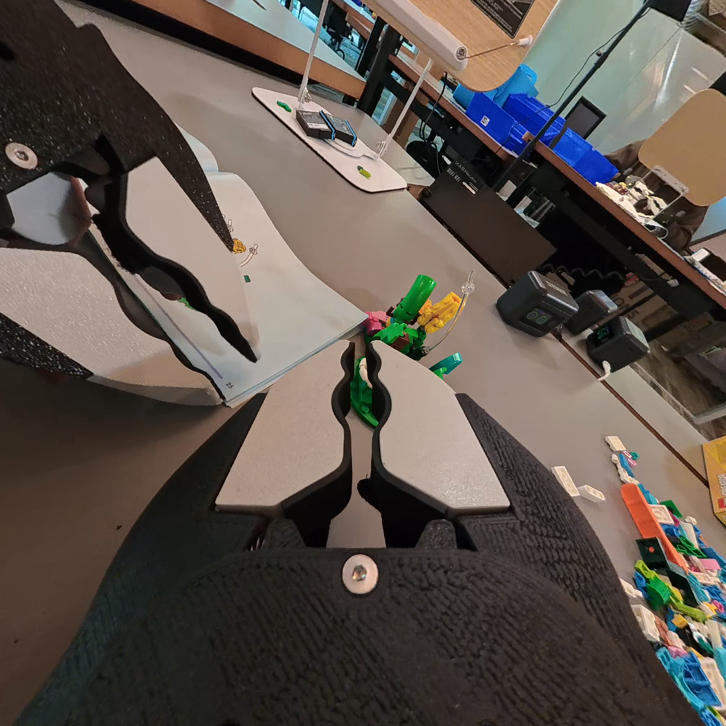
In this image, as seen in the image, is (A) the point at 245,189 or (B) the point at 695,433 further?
(B) the point at 695,433

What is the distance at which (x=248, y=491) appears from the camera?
67 mm

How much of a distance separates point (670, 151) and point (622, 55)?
246.1 cm

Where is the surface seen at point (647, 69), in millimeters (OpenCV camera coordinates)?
(2326, -2397, 2487)

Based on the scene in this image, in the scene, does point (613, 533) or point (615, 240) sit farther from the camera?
point (615, 240)

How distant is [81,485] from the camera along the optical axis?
0.376ft

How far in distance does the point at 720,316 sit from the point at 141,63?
6.591 feet

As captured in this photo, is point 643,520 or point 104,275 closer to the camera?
point 104,275

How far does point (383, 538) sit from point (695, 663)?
229 millimetres

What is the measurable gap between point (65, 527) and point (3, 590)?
19 millimetres

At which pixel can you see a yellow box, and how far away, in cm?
(717,479), 40.5 cm

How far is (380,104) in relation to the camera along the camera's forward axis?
11.263 feet

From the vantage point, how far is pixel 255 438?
0.262ft

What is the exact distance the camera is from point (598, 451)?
0.319 m

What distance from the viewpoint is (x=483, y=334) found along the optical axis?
1.136 ft

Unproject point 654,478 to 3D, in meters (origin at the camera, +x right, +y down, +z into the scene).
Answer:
(0.329, 0.131, 0.344)

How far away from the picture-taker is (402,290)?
31.3cm

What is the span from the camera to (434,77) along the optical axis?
7.575 ft
